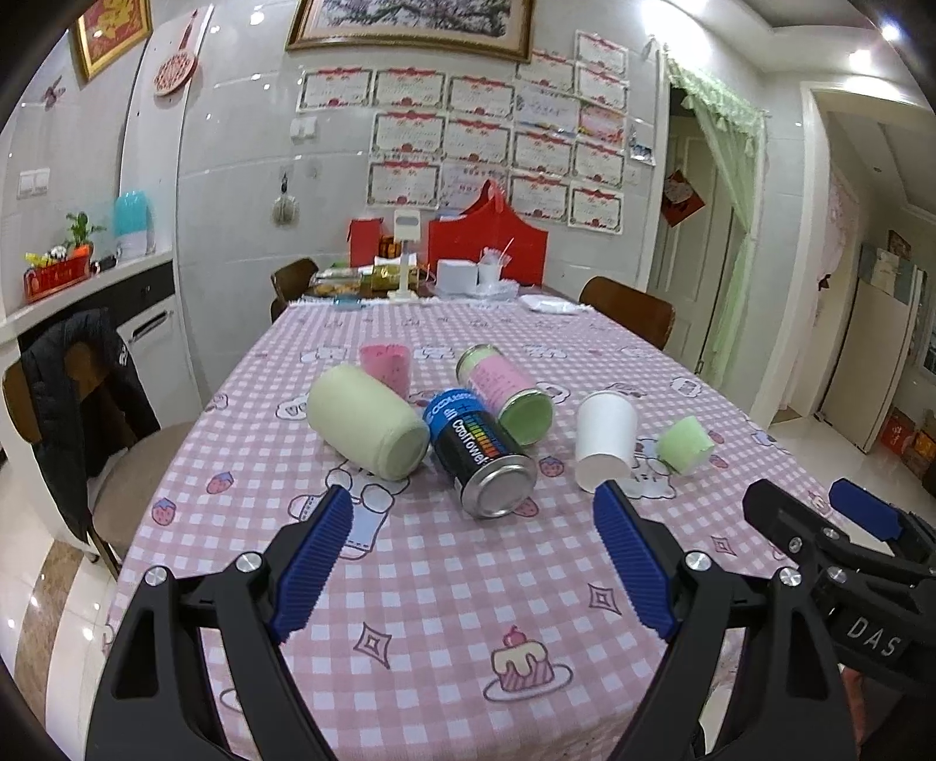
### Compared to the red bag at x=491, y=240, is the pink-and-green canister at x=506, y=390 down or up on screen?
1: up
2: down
2

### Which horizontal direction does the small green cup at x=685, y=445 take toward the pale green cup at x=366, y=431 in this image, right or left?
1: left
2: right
1

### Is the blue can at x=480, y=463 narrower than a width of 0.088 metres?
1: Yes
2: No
1

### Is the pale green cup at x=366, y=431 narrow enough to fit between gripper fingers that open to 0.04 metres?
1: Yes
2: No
2

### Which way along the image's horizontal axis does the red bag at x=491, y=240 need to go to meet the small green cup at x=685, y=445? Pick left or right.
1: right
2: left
1

